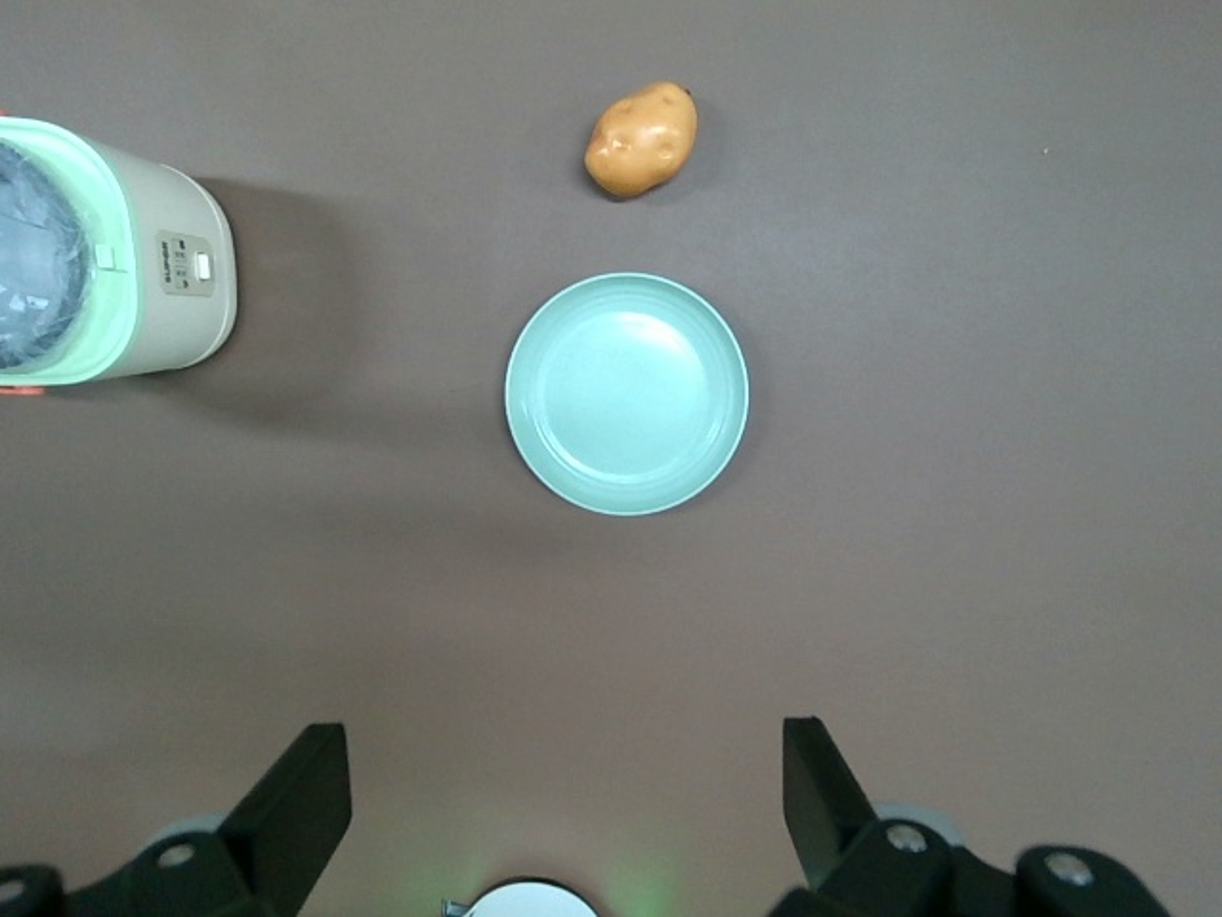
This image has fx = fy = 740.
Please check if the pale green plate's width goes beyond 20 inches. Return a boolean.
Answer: False
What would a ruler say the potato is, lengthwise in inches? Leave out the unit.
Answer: 4
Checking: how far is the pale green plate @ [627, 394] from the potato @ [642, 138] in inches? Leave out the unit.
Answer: 8
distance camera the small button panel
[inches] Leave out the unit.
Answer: 20
